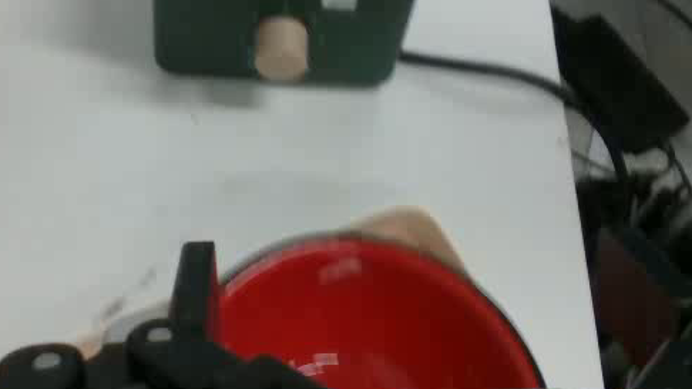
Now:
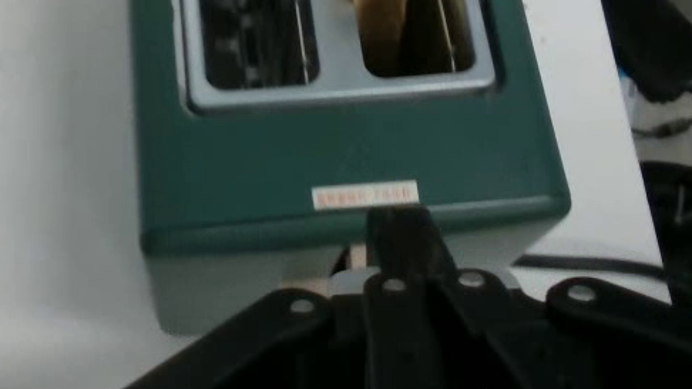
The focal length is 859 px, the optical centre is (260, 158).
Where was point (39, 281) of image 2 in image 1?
[66, 22]
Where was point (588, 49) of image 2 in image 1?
out of view
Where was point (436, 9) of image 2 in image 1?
out of view
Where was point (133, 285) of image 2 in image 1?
[138, 36]
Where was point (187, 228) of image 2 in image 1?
out of view
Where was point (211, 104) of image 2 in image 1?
out of view
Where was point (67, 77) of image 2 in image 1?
out of view
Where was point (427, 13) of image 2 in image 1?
out of view
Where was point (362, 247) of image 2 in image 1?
out of view
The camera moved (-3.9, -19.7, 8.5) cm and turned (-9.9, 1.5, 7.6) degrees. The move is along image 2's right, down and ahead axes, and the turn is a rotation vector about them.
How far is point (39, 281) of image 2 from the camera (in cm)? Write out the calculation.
Match in image 1: (66, 22)
Lens distortion: small
Corrected for the turn = (66, 22) rotated by (9.9, -1.5, -7.6) degrees = (6, -107)
Disparity in y = -107 - 281 = -388 px
Pixels from centre = -107 - 158 = -265 px
Depth = (focal length * move down - pixels from centre * move ahead) / disparity = (859 * (-19.7) - (-265) * 8.5) / (-388) = (-16922.3 - (-2252.5)) / (-388) = -14669.8 / (-388) = 37.8 cm
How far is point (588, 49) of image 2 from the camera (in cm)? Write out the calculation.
Match in image 1: out of view, so can't triangulate
Depth by eye ≈ 44.1 cm
